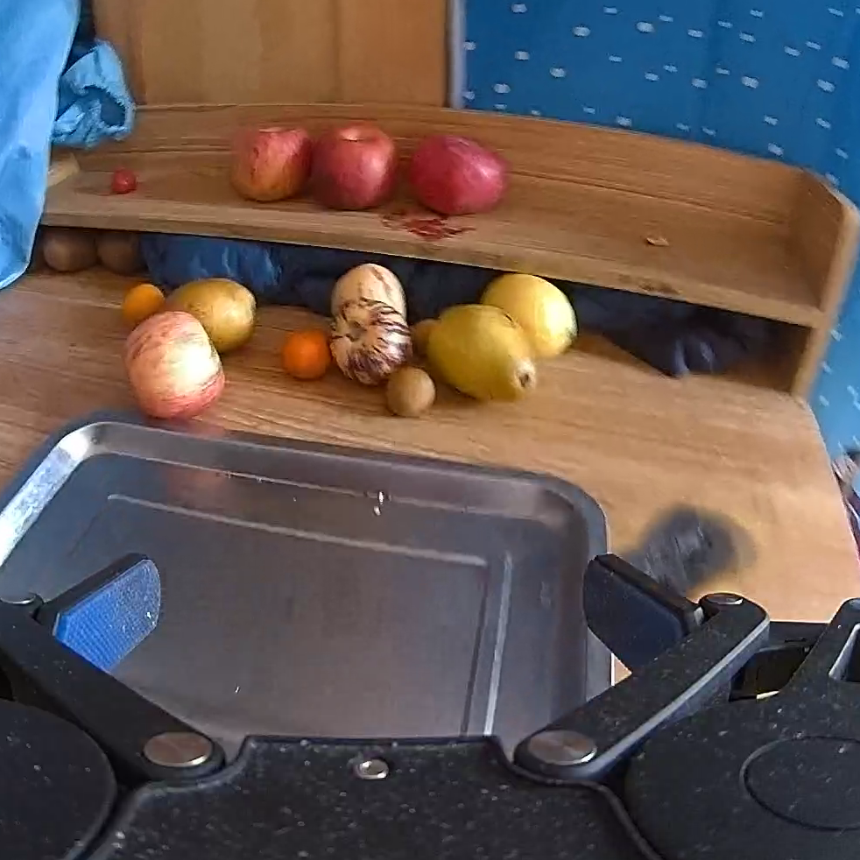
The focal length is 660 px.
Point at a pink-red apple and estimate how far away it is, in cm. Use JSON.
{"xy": [458, 176], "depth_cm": 43.1}
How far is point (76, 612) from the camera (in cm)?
9.0
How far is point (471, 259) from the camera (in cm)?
41.5
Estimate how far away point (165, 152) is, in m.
0.586
